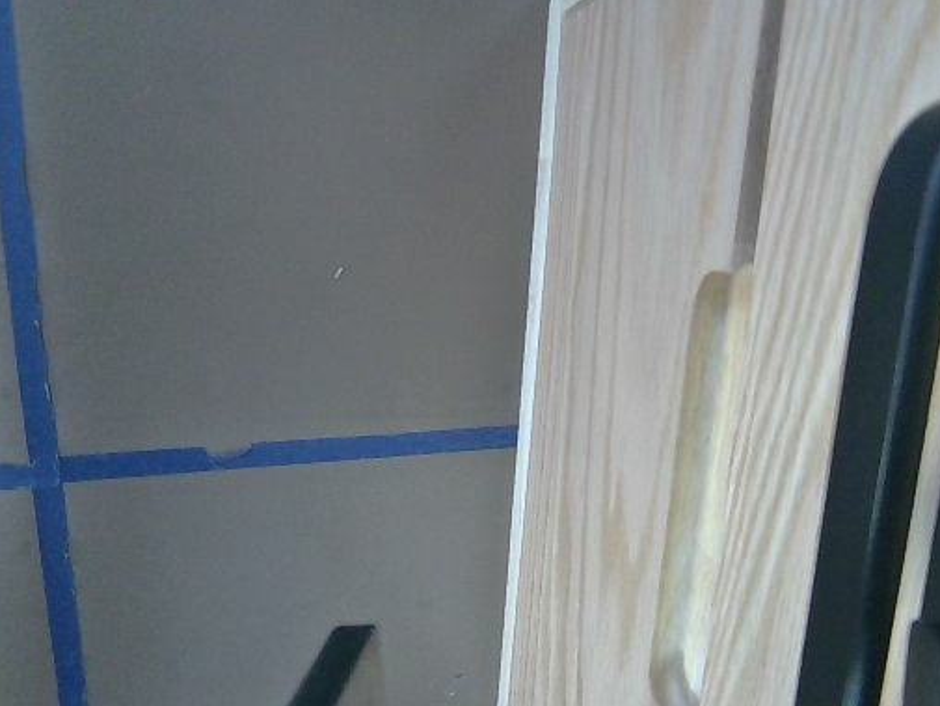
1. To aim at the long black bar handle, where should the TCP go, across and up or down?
right: 37 millimeters and up: 82 millimeters
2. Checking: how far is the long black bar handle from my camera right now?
roughly 119 millimeters
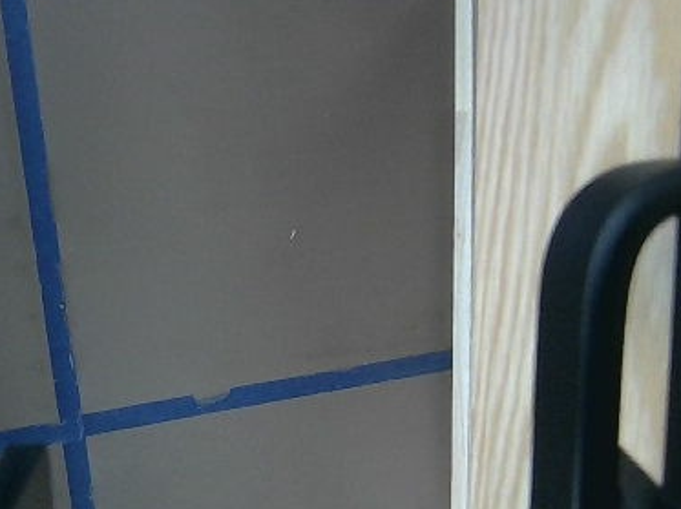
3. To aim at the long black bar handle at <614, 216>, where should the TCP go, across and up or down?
right: 42 millimeters and up: 51 millimeters
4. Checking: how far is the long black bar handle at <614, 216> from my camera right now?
roughly 123 millimeters
